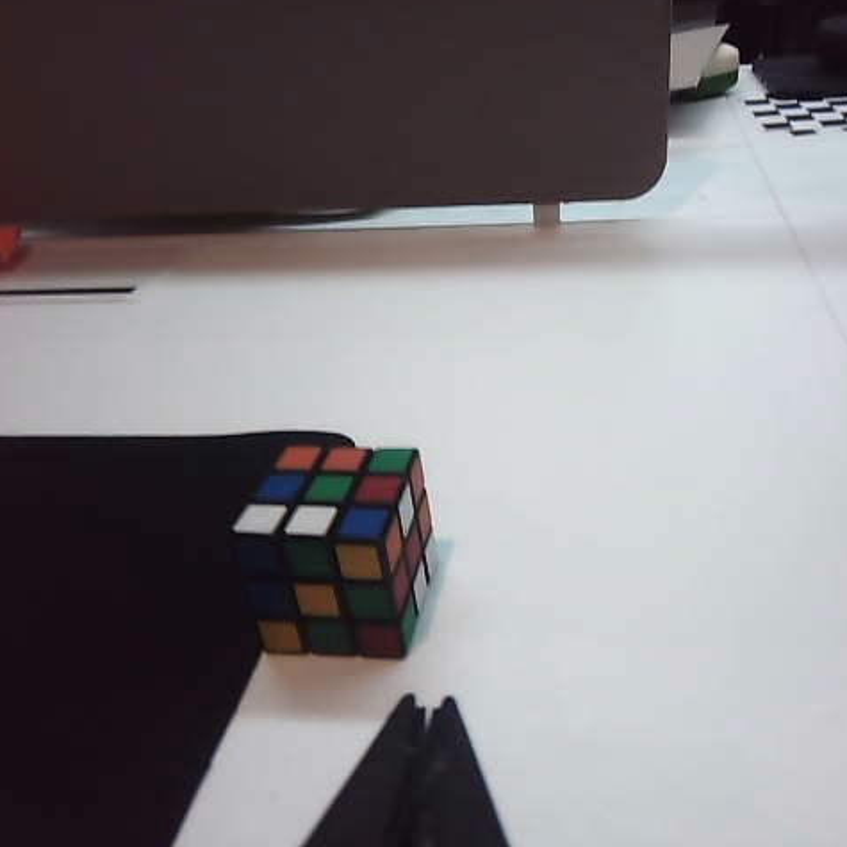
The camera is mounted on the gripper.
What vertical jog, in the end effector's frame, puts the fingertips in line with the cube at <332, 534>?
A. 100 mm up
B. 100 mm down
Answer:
B
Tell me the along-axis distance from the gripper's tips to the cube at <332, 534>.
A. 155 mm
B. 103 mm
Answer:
A
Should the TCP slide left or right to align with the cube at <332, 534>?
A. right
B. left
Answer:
B
